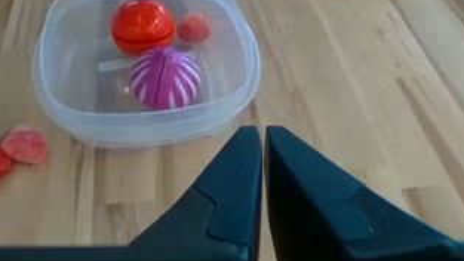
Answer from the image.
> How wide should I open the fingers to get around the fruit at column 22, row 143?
My estimate is 3.3 centimetres.
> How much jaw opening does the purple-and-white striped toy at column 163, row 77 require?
5.5 centimetres wide.
